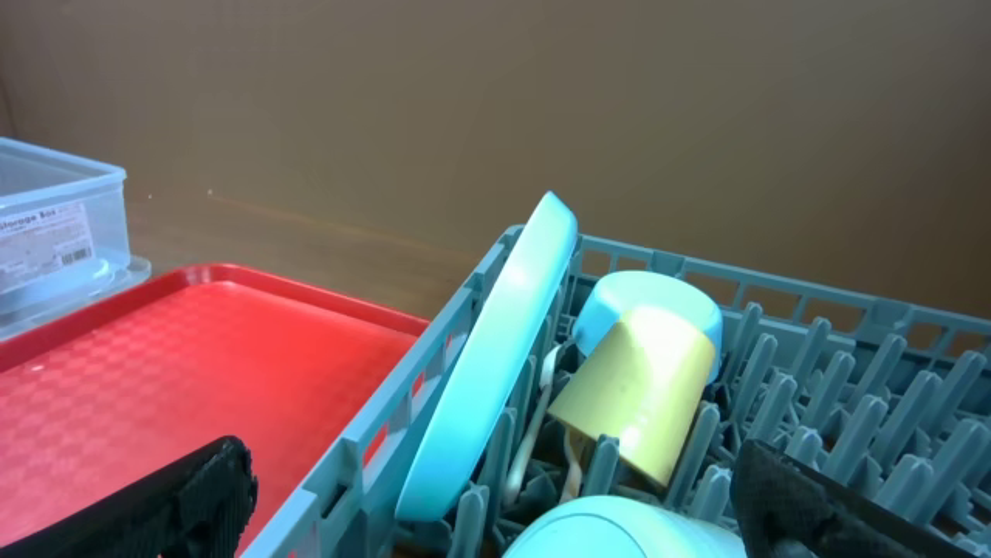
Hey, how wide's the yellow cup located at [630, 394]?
Approx. 2.4 in
